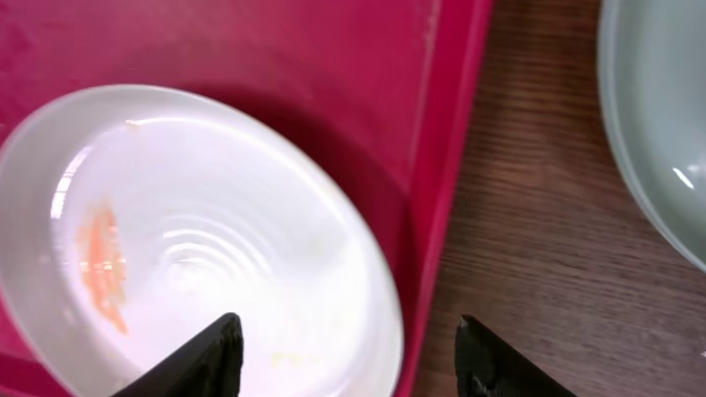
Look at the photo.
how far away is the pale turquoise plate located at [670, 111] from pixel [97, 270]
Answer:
242 mm.
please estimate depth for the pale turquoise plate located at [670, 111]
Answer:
116 mm.
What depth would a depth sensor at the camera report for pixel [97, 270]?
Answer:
186 mm.
